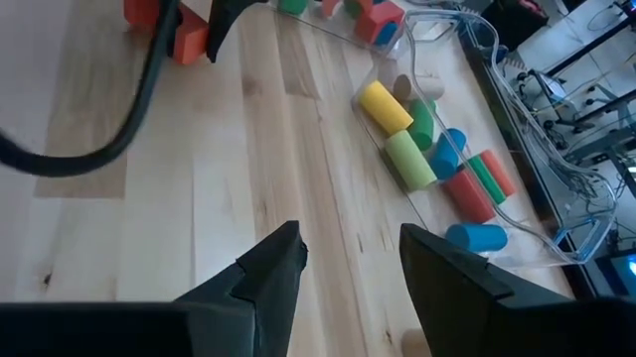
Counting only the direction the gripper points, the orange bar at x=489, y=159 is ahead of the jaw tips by 27.5 cm.
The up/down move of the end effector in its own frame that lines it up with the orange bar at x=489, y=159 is 5.8 cm down.
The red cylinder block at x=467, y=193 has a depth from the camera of 35.6 cm.
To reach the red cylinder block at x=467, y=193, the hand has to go right.
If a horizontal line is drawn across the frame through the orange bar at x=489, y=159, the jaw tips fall below it.
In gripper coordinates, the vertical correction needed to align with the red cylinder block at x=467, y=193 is 8.4 cm down.
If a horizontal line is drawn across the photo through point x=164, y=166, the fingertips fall below it.
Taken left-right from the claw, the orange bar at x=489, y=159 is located 18.7 cm right.
